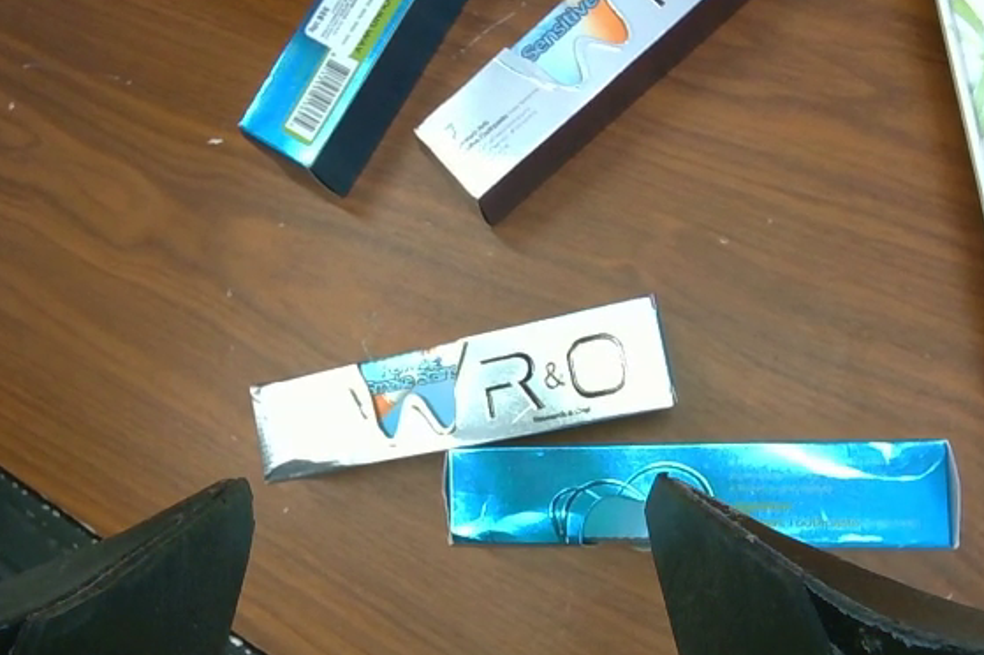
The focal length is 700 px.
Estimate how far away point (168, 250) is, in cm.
38.8
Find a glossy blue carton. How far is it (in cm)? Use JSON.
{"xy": [865, 493], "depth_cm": 24.9}
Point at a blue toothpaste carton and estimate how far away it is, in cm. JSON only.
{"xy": [347, 69], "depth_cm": 32.3}
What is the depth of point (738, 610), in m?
0.101
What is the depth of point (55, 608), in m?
0.079
